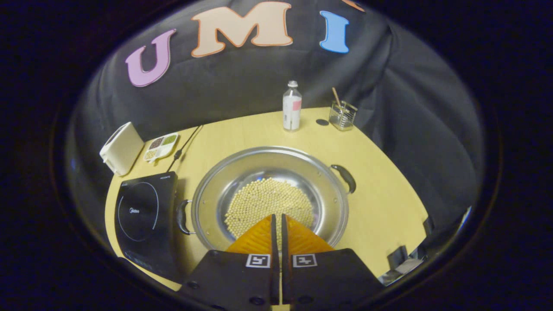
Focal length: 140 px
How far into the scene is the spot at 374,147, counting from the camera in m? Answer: 0.408 m.
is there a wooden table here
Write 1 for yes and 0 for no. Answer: 1
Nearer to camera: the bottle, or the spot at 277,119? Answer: The bottle.
